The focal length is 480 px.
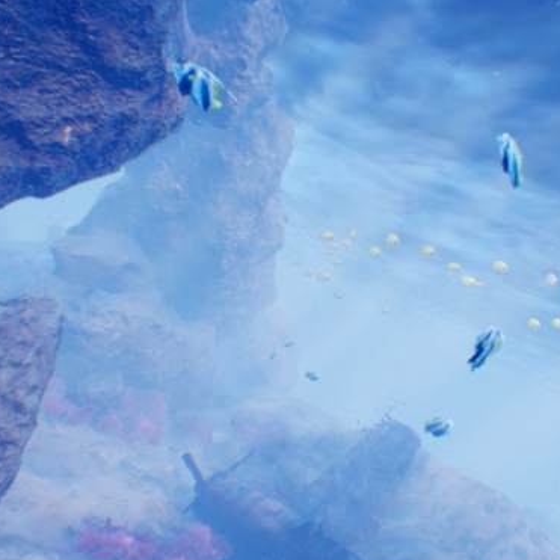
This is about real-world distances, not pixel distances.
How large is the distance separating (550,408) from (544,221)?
216 ft

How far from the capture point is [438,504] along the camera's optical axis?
15.6 m

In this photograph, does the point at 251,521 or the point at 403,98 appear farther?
the point at 403,98

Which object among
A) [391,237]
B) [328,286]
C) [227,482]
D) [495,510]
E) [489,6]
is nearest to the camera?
[489,6]

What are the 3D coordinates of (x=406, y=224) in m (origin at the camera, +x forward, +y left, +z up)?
(24.47, -6.71, 2.91)

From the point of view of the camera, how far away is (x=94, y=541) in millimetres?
10715

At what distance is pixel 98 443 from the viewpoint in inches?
607

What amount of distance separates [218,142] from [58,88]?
12365mm

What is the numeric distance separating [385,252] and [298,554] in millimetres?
23458

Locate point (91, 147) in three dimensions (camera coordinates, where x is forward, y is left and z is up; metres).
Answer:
(7.67, 2.68, 1.94)

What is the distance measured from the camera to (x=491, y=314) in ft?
109

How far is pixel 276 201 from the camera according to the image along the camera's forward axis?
2252 cm

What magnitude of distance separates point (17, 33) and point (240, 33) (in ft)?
25.3

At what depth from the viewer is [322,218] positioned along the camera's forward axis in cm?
3232

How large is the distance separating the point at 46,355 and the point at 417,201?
1618 cm

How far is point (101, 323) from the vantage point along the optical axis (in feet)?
57.0

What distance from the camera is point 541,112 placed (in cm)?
1128

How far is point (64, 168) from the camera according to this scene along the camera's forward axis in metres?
7.69

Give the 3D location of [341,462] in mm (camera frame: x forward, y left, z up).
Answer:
(15479, -2092, -5939)

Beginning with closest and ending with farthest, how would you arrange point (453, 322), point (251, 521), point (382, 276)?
point (251, 521) < point (382, 276) < point (453, 322)

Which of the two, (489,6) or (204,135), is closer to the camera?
(489,6)

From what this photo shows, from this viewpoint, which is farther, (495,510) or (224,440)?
(224,440)

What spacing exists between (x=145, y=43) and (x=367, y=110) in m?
10.4
